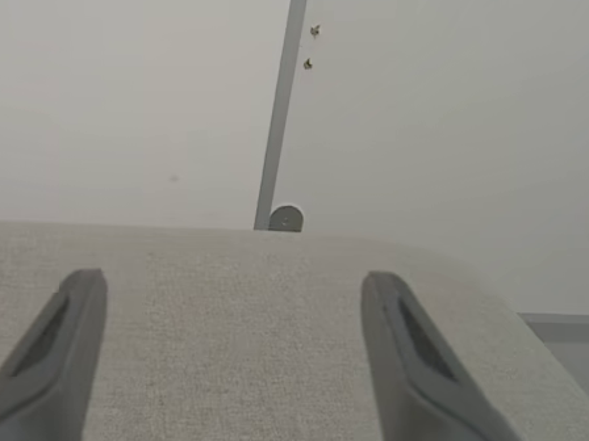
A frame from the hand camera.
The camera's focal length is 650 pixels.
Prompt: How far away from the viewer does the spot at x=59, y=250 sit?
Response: Roughly 44.4 centimetres.

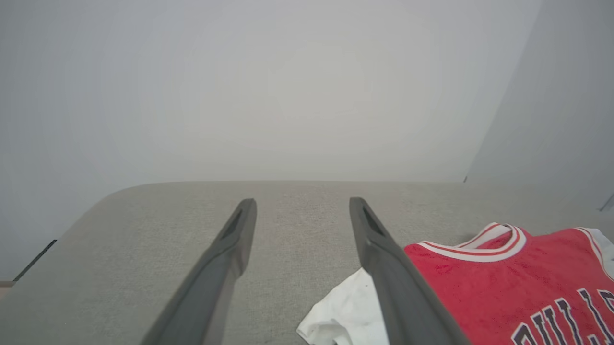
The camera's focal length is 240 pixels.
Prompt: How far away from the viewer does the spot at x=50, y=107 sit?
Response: Roughly 52.4 centimetres.

